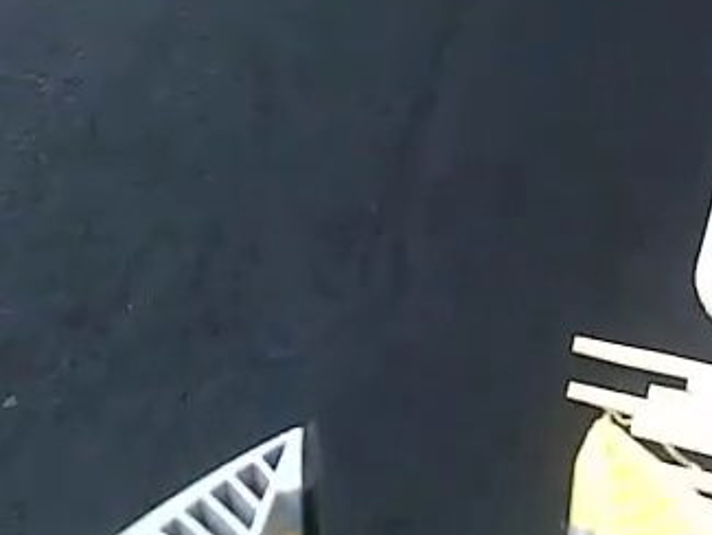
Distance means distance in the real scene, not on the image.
> I'm wondering how far the spot at pixel (296, 156) is from the spot at pixel (386, 461). Roughly is fine. Tell me briefly.
~4 inches
> Which object lies further away from the lens, the spot at pixel (380, 73) or the spot at pixel (366, 498)? Tell me briefly.
The spot at pixel (380, 73) is more distant.
> Estimate how far the spot at pixel (380, 73) lies from the spot at pixel (259, 7) in the physical scene. Roughly is fine. Tell me briefly.
Roughly 2 inches.
